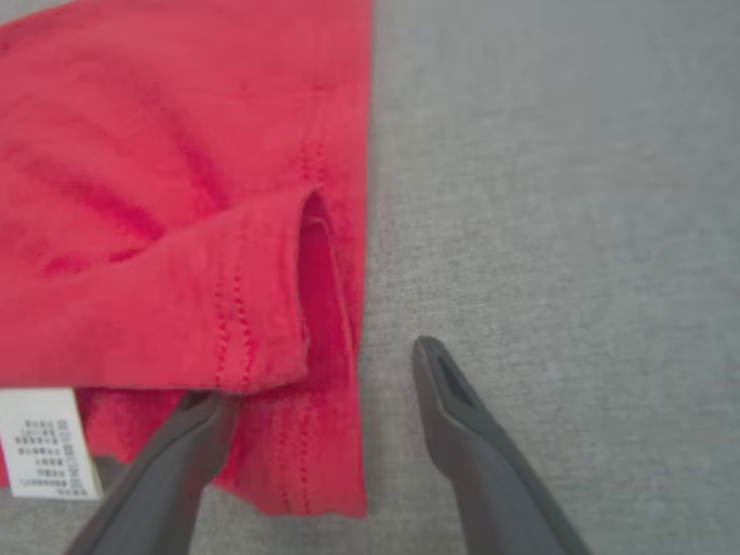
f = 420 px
Q: Looking at this photo, what's the depth of the care label located at (39, 443), in centimeters?
A: 8.8
Q: Give the depth of the surface at (380, 90) relative to the camera. Answer in centimeters.
A: 13.8
Q: which of the surface at (366, 42) and the surface at (652, 121) does the camera see from farther away
A: surface at (366, 42)
Q: The surface at (415, 225): more than 5.3 centimetres from the lens or not? Write 1 for yes and 0 for no.
A: 1
Q: The surface at (600, 106) vs the surface at (18, 89): is the first one farther from the camera? Write 1 for yes and 0 for no.
A: 0
